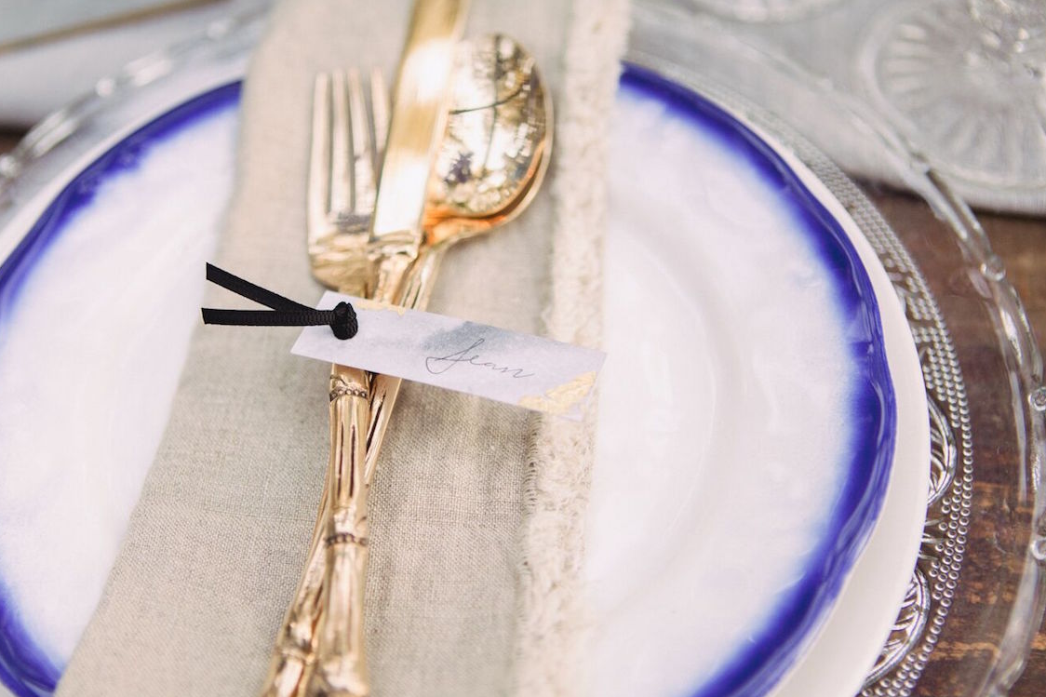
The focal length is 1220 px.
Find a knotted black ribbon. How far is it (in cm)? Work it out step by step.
Location: (276, 310)
Edge pixels: (207, 281), (357, 326)
Size in pixels = sqrt((357 - 207)^2 + (326 - 281)^2) = 157 px
Real size ≈ 3.8 cm
Distance from the camera = focal length * real size / size in pixels = 1220 * 3.8 / 157 = 29.5 cm
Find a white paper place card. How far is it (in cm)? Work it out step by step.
Location: (460, 357)
Edge pixels: (305, 328), (596, 382)
Size in pixels = sqrt((596 - 305)^2 + (382 - 328)^2) = 296 px
Real size ≈ 7.0 cm
Distance from the camera = focal length * real size / size in pixels = 1220 * 7.0 / 296 = 28.9 cm
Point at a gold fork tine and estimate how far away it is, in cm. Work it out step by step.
Location: (318, 164)
Edge pixels: (316, 243), (321, 72)
Size in pixels = sqrt((321 - 316)^2 + (243 - 72)^2) = 171 px
Real size ≈ 4.8 cm
Distance from the camera = focal length * real size / size in pixels = 1220 * 4.8 / 171 = 34.2 cm
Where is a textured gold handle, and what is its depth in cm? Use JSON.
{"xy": [313, 578], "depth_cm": 26.8}
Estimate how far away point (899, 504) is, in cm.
28.1
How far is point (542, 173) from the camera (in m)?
0.34
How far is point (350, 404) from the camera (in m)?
0.29
